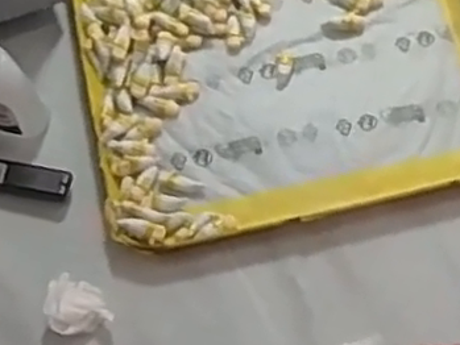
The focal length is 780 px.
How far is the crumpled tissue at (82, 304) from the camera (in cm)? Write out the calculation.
Edge pixels: (43, 314), (113, 314)
Real size: about 3.2 cm
Size in the image = 113 - 43 = 70 px
Depth = focal length * real size / size in the image = 780 * 3.2 / 70 = 35.7 cm
